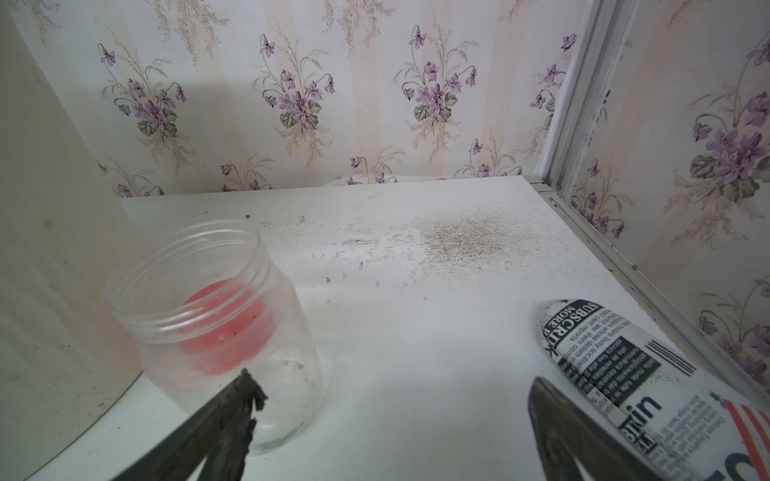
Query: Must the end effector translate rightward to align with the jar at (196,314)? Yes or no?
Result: no
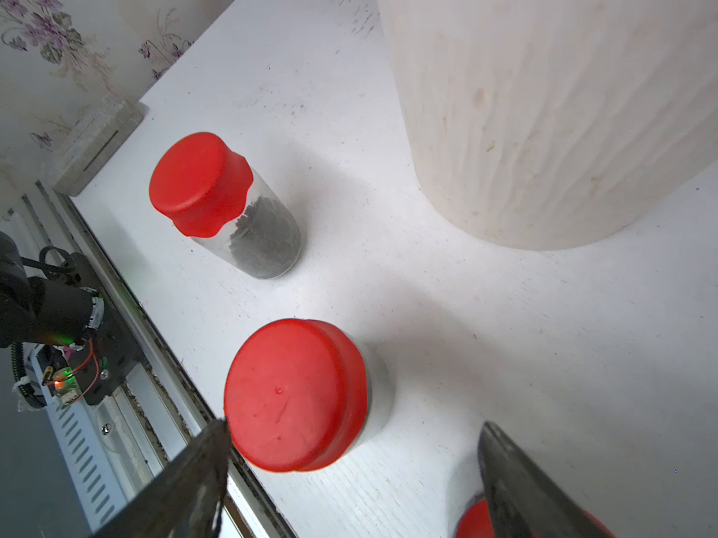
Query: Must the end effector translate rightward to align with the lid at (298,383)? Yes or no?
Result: no
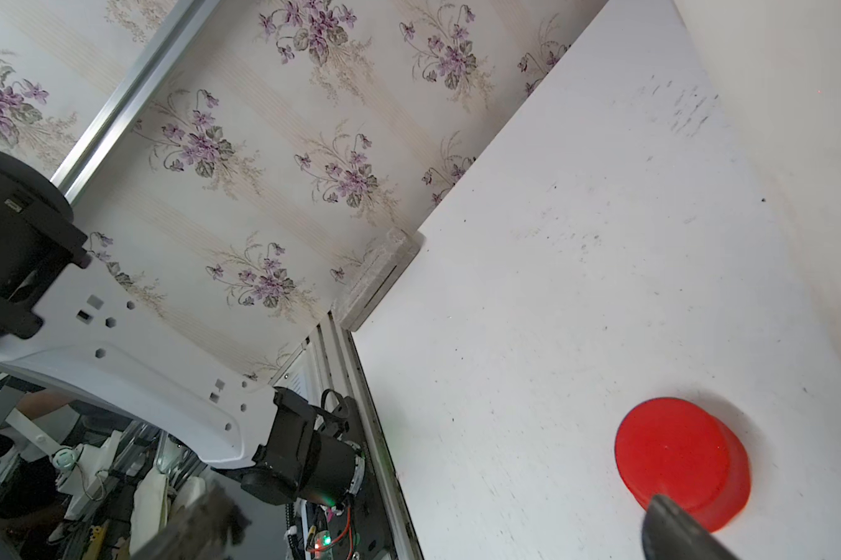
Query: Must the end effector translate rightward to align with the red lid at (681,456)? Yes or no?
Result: yes
